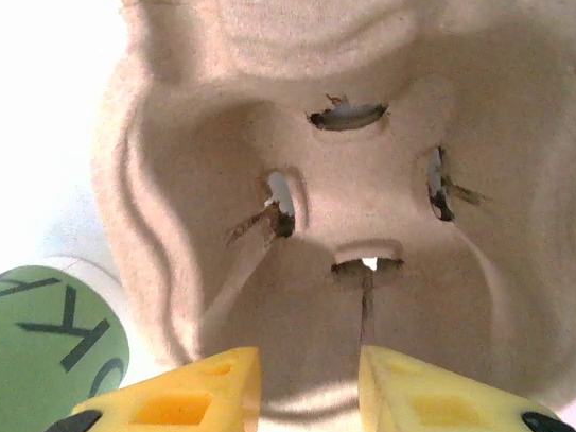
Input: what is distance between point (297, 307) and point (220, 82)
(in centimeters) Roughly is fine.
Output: 7 centimeters.
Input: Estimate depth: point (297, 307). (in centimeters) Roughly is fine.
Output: 12 centimeters.
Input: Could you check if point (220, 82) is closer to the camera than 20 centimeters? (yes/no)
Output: Yes.
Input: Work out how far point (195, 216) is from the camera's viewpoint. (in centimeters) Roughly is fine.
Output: 10 centimeters.
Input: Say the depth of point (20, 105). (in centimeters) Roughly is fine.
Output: 16 centimeters.
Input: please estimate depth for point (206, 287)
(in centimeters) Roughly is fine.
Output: 10 centimeters.
